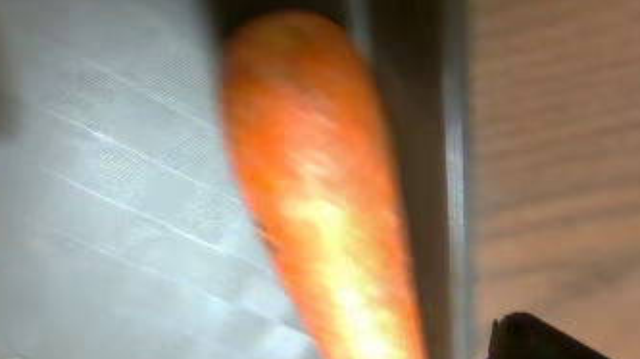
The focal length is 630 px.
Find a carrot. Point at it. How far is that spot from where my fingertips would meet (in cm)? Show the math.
Where the fingertips would meet: at (221, 348), depth ≈ 9.5 cm
Carrot: at (302, 106), depth ≈ 10.0 cm
Ahead = object depth − fingertip depth = 10.0 − 9.5 = 0.5 cm
Right of the fingertips ≈ 1.3 cm
Down from the fingertips ≈ -3.7 cm
Straight-line distance = √(ahead² + right² + down²) = √(0.5² + 1.3² + (-3.7)²) = 4.0 cm
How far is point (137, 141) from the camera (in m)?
0.128
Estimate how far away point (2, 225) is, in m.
0.133
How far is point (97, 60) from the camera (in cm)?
11.9
